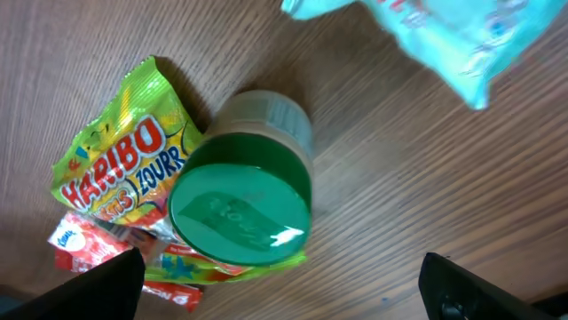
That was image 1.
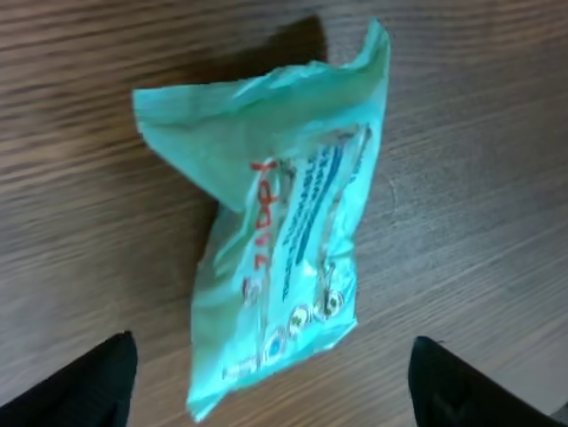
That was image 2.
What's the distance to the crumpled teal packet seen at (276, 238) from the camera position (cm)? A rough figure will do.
10 cm.
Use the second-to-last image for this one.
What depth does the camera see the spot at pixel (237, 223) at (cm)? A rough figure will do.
13 cm.
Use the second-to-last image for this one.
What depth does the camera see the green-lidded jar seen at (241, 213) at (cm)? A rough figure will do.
13 cm.
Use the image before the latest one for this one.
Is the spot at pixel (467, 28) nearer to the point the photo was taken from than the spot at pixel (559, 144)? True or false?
True.
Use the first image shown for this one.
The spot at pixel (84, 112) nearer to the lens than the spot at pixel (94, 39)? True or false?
False.
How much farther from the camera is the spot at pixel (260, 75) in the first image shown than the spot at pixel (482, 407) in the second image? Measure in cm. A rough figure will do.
11 cm.
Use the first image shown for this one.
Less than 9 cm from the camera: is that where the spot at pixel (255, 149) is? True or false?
False.
